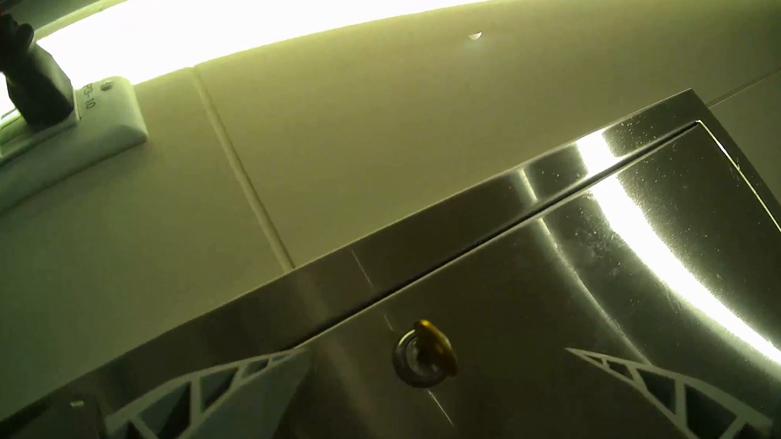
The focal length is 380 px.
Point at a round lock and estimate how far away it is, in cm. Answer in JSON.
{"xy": [417, 362], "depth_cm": 13.9}
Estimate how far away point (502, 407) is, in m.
0.141
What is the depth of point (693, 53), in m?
0.296
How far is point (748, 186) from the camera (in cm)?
23.7
